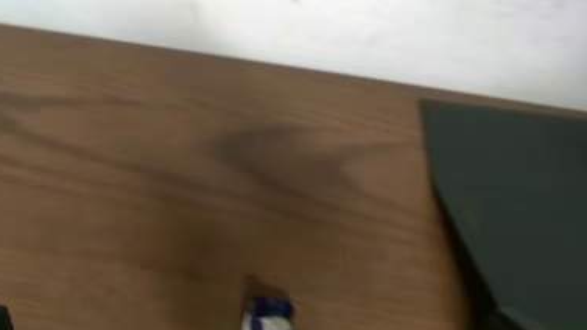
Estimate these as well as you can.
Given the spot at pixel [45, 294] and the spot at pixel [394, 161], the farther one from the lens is the spot at pixel [394, 161].
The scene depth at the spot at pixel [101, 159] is thirty-eight centimetres.
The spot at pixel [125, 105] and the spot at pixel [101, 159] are six centimetres apart.
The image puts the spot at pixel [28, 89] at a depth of forty-one centimetres.
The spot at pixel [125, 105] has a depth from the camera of forty-one centimetres.
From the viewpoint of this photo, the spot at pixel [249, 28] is forty-seven centimetres away.
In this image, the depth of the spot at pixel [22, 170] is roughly thirty-seven centimetres.
